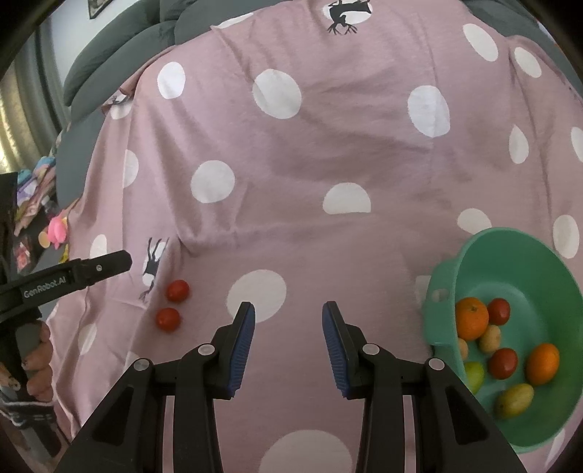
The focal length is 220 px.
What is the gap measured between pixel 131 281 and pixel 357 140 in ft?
1.290

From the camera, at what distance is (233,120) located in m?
0.271

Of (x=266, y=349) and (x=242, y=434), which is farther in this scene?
(x=266, y=349)

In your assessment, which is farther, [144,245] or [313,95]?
[144,245]

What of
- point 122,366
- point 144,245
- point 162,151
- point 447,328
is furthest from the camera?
point 144,245

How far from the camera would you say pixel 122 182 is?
0.987ft

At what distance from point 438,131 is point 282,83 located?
8.35 inches

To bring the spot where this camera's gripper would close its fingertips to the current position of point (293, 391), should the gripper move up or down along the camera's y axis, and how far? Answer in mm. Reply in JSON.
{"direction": "down", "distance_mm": 86}

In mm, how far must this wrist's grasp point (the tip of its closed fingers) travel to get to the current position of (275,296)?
112

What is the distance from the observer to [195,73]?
9.35 inches

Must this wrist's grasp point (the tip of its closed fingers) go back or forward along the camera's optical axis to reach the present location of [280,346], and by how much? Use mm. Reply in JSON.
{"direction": "forward", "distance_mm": 69}

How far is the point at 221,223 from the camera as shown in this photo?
0.286 m

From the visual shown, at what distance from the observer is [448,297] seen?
0.385 ft

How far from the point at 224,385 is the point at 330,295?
17.2 centimetres

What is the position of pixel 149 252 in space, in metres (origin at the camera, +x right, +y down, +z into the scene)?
(-0.224, 0.005, 0.308)

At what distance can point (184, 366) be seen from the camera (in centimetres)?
6.6

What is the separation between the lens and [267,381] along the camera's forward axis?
0.577 feet

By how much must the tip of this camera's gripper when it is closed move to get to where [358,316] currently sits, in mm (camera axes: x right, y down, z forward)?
(62, 25, 66)

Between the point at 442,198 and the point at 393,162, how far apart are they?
93 mm

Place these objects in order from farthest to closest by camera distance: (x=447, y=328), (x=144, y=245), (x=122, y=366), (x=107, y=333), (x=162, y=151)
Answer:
(x=144, y=245) > (x=162, y=151) > (x=107, y=333) > (x=122, y=366) > (x=447, y=328)

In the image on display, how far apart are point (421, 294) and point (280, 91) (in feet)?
0.912

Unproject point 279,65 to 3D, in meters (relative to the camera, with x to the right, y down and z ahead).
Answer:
(-0.013, -0.233, 0.214)

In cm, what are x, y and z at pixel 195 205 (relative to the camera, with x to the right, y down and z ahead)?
(-13.4, -6.2, 29.7)

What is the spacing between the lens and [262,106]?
250 mm

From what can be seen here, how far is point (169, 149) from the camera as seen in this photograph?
29.1 centimetres

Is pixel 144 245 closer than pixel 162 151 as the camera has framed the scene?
No
